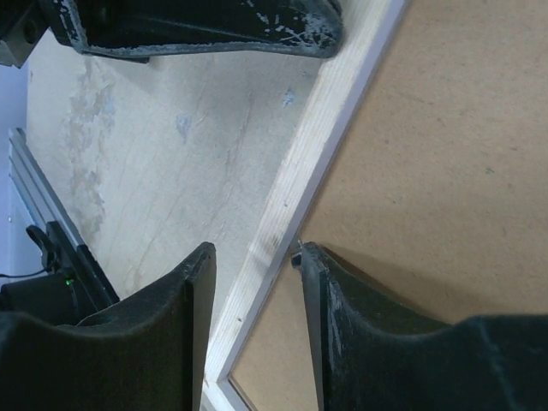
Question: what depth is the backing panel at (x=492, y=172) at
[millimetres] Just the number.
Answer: 107

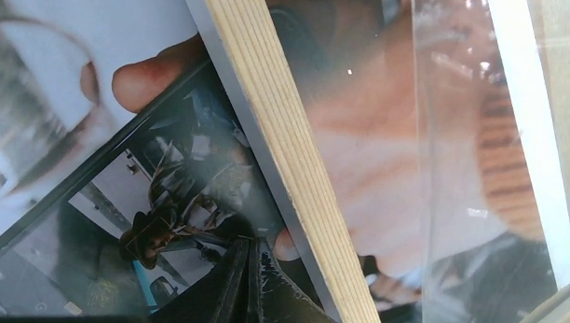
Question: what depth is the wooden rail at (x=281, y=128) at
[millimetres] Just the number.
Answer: 123

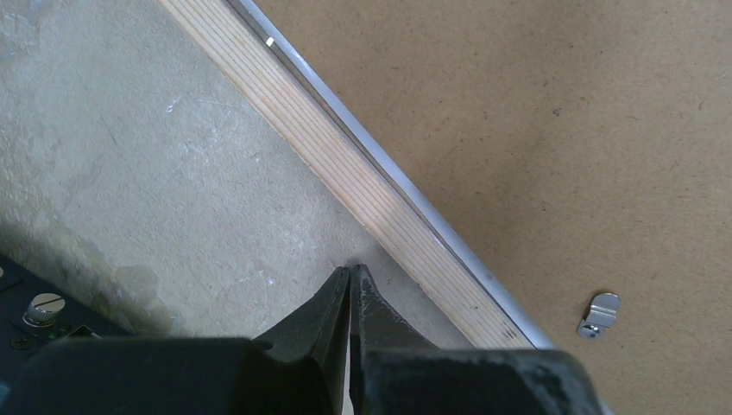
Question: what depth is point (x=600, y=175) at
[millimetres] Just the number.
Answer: 128

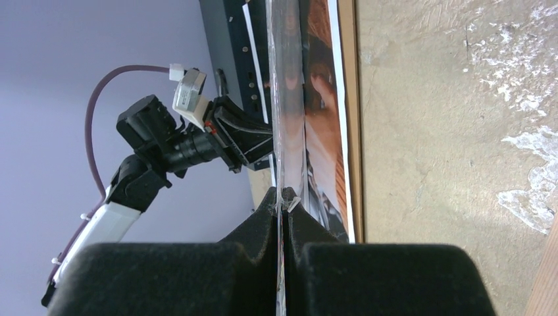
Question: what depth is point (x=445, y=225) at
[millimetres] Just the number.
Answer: 221

